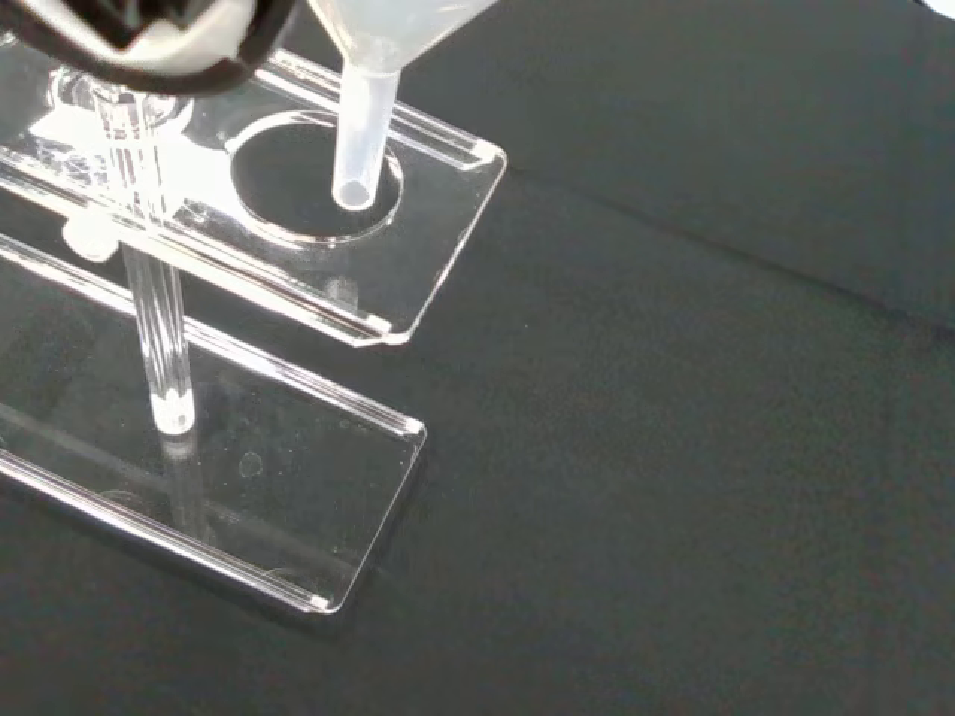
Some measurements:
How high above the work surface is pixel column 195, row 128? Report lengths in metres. approx. 0.185 metres
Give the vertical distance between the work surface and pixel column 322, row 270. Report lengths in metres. approx. 0.184 metres
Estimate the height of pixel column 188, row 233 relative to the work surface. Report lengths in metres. approx. 0.182 metres
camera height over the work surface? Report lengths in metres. approx. 0.369 metres
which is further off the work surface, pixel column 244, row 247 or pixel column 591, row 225 pixel column 244, row 247
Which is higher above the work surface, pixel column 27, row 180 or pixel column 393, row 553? pixel column 27, row 180
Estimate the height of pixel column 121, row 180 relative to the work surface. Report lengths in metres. approx. 0.183 metres
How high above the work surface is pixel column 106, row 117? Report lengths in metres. approx. 0.186 metres
